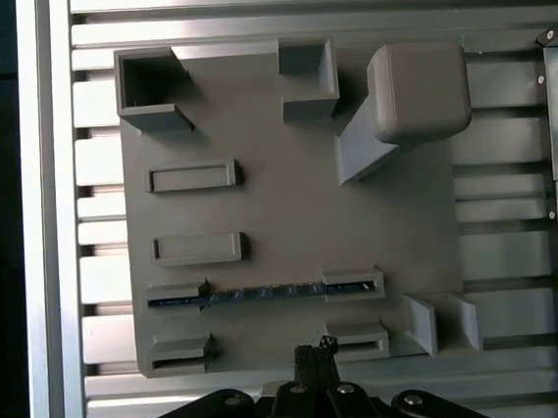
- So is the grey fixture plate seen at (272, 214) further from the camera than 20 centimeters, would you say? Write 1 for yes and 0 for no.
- 1
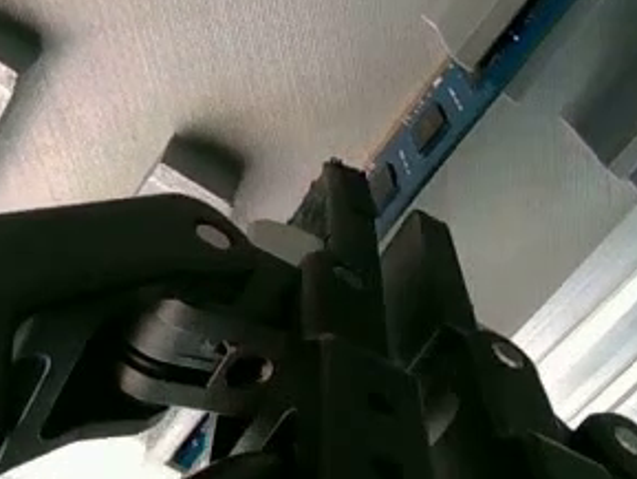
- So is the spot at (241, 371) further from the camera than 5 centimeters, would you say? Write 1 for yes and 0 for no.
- 1
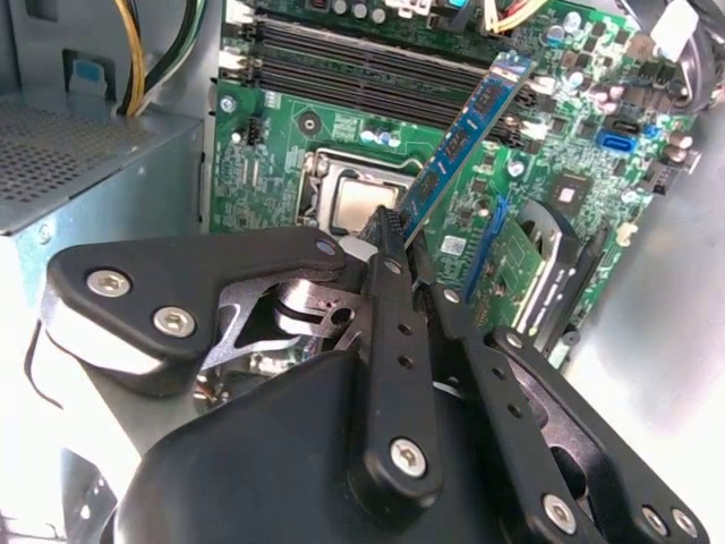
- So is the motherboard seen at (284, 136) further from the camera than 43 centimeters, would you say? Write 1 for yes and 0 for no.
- 0
